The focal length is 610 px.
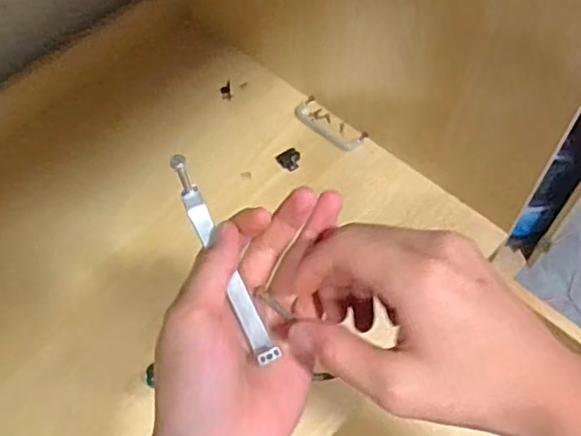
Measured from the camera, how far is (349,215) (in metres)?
0.745

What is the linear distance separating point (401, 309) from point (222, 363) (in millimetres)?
86

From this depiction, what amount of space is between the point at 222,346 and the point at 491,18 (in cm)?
40.5

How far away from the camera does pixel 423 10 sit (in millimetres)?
590

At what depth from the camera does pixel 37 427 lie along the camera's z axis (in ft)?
2.051

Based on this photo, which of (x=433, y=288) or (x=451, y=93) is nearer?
(x=433, y=288)

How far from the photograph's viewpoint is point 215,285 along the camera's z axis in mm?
300

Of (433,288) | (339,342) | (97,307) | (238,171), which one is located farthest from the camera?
(238,171)

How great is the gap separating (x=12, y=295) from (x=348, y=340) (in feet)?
1.834

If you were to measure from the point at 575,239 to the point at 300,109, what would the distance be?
97.6cm

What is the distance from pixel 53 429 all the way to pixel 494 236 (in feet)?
1.764

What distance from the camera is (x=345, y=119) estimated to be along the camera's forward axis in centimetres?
81.7

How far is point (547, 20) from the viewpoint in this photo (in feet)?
1.655

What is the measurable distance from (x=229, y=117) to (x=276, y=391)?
22.68 inches

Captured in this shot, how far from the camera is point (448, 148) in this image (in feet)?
2.296

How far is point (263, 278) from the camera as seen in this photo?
333 mm

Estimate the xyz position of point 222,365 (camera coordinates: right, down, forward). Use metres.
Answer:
(-0.031, 0.067, 0.279)

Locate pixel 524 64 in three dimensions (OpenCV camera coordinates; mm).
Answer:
(211, -138, 552)

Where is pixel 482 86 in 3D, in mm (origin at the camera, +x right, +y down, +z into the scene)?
(190, -130, 604)

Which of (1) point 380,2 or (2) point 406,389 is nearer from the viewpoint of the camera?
(2) point 406,389

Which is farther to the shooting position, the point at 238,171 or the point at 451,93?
the point at 238,171

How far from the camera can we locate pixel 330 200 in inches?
12.88

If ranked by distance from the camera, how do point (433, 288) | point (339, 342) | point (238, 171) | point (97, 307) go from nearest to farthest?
point (433, 288) → point (339, 342) → point (97, 307) → point (238, 171)
